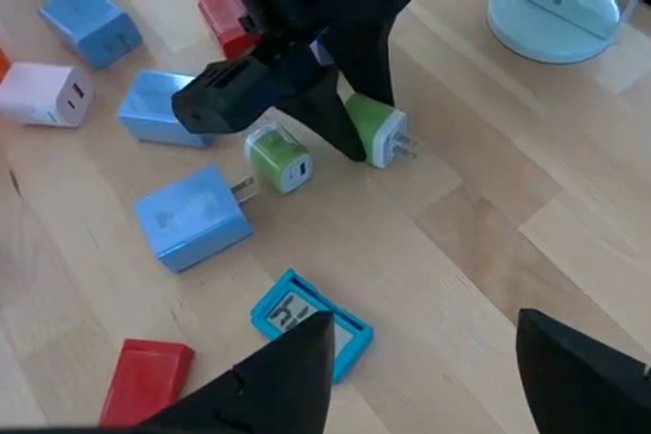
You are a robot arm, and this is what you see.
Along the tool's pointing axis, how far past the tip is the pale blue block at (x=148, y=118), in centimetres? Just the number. 22.3
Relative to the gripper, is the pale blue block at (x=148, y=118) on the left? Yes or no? yes
